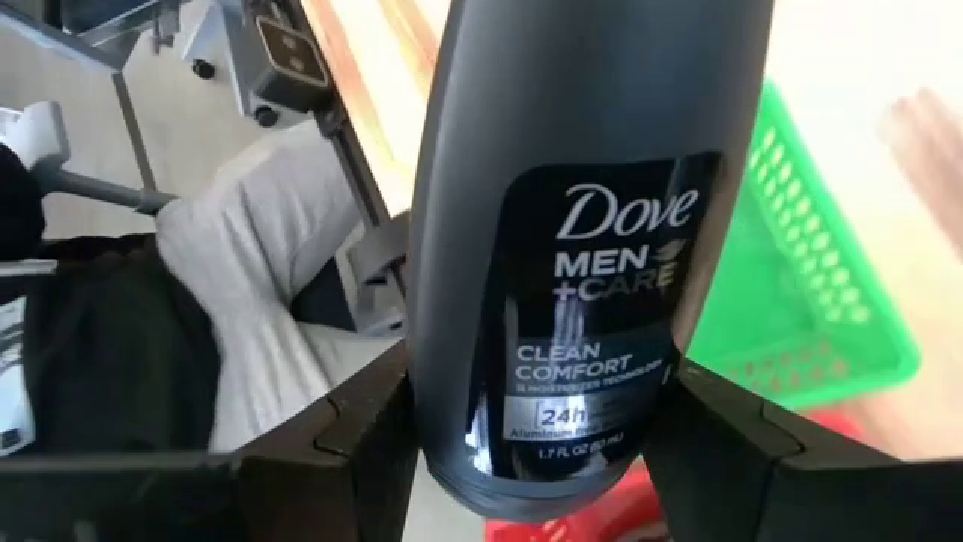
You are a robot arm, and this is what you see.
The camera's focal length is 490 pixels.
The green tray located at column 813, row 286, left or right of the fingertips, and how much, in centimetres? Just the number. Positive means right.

+12.1

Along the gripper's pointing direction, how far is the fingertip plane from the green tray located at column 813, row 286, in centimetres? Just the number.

8.4

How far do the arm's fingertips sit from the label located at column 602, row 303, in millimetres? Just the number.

45

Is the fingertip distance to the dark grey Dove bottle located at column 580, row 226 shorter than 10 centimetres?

Yes

